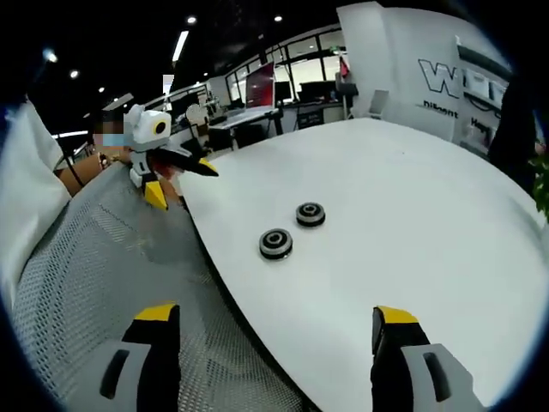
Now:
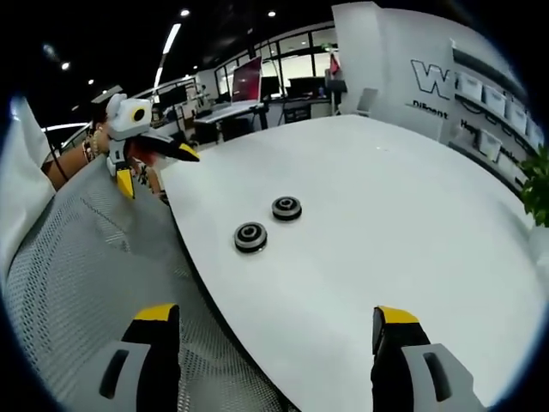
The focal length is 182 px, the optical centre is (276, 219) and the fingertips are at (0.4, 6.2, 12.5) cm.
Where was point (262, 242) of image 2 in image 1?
[288, 248]
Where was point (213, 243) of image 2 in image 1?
[238, 250]
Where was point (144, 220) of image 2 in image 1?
[164, 226]
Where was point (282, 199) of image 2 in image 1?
[306, 205]
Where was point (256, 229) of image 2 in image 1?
[281, 236]
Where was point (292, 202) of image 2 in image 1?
[316, 208]
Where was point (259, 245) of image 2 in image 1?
[285, 251]
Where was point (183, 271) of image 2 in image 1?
[206, 279]
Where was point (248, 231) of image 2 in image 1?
[273, 238]
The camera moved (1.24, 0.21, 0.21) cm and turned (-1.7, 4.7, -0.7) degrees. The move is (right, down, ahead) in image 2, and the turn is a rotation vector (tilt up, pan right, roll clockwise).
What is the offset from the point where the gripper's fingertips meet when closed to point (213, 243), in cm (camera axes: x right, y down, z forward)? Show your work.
Same point in image 1: (238, 250)
Lens distortion: small
Corrected for the turn = (238, 250) rotated by (1.7, -4.7, 0.7) degrees = (222, 244)
Parallax in x = 222 - 213 = 9 px, too small to triangulate
Estimated depth: about 24.5 cm
Right of the camera: about -9.0 cm
Down from the camera: about 3.4 cm
Offset = (right, down, depth) - fingertips = (-9.0, 3.4, 24.5) - (0.4, 6.2, 12.5) = (-9.4, -2.8, 12.0) cm
Would the fingertips close on that exact spot? no
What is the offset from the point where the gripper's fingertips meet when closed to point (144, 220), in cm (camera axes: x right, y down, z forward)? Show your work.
Same point in image 1: (164, 226)
Lens distortion: too large to triangulate
Estimated depth: about 23.8 cm
Right of the camera: about -21.4 cm
Down from the camera: about 0.2 cm
Offset = (right, down, depth) - fingertips = (-21.4, 0.2, 23.8) - (0.4, 6.2, 12.5) = (-21.8, -6.0, 11.3) cm
Would the fingertips close on that exact spot? no
